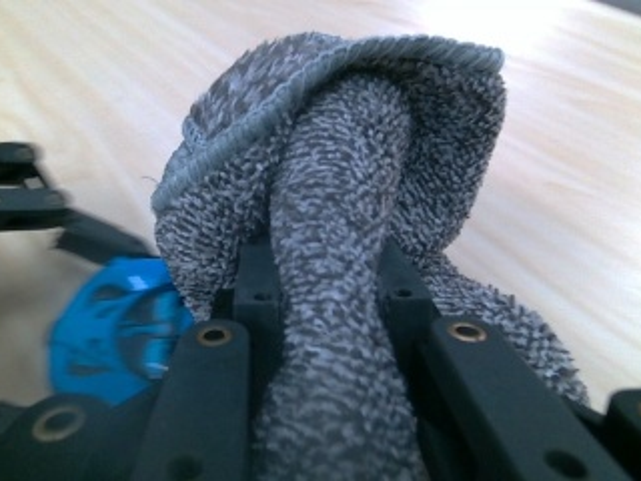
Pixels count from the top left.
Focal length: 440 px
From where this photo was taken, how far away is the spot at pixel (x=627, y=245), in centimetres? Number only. 21.4
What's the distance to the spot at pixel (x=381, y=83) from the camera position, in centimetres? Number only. 8.6
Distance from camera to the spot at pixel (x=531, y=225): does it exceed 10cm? yes
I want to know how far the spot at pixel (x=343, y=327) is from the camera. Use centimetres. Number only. 6.4
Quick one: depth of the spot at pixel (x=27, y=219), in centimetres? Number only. 16.2
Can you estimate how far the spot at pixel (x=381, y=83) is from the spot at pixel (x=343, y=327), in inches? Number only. 1.9
